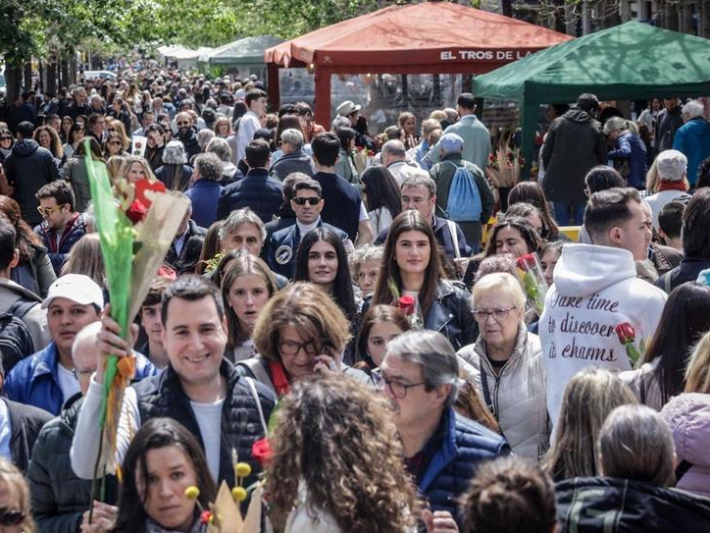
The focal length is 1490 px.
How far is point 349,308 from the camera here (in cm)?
803

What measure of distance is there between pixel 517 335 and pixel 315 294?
44.6 inches

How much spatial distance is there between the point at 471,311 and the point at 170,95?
47077mm

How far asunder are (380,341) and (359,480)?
2.31 m

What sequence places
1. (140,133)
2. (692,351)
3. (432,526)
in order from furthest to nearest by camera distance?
1. (140,133)
2. (692,351)
3. (432,526)

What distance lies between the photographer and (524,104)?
15.6 m

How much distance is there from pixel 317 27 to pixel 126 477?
43.7 m

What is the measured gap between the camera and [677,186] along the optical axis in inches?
425

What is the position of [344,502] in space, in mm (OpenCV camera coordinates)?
(-30, 665, 4230)

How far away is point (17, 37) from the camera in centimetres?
2325

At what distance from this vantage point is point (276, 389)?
584 centimetres

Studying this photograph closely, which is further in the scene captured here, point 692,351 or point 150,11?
point 150,11

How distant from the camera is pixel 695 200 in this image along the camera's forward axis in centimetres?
768

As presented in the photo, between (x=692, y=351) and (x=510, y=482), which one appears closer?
(x=510, y=482)

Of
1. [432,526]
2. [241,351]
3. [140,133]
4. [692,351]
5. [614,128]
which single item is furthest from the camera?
[140,133]

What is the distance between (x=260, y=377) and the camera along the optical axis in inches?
231

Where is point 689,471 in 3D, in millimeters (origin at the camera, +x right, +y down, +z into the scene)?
(1125, 689, 5102)

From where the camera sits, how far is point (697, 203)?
25.0 ft

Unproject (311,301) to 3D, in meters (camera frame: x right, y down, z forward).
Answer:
(-0.17, 0.14, 5.87)

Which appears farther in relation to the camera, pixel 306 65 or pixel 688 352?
pixel 306 65

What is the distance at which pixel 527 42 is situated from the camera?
2139 centimetres

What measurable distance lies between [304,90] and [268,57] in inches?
170

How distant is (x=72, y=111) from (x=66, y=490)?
28.7m
